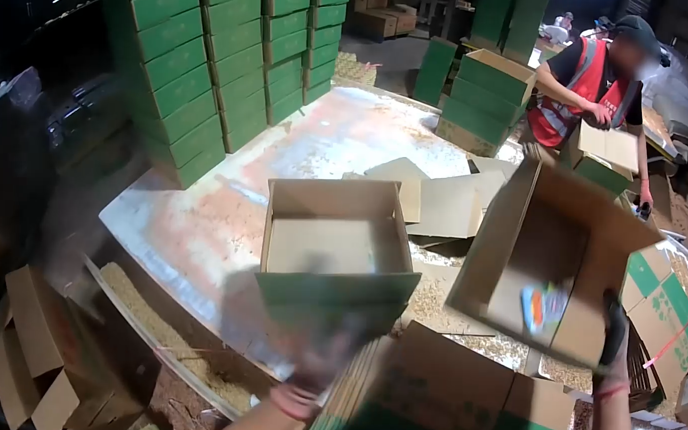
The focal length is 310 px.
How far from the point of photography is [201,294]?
66.7 cm

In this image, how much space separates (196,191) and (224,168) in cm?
12.8

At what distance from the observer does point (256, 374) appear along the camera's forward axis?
2.251 ft

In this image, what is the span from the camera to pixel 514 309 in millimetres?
337

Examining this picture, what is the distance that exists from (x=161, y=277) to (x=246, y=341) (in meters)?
0.30

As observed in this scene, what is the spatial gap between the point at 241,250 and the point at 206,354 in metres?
0.30

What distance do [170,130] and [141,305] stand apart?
519 millimetres

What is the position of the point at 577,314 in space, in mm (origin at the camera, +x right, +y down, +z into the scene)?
(307, 132, 307)

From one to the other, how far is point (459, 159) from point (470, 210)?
377mm

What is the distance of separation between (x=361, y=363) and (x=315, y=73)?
1.07m

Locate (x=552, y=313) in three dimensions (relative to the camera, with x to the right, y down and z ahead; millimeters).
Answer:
(274, 130, 325)

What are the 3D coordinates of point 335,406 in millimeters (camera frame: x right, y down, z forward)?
(-22, 351, 488)

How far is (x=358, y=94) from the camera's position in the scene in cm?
135.6

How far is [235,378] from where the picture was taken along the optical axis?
0.67 metres

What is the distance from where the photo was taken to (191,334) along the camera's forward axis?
0.73 m

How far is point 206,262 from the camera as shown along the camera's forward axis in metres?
0.73

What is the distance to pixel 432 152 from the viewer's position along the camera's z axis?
1.09 metres

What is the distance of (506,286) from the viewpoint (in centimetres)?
34.3
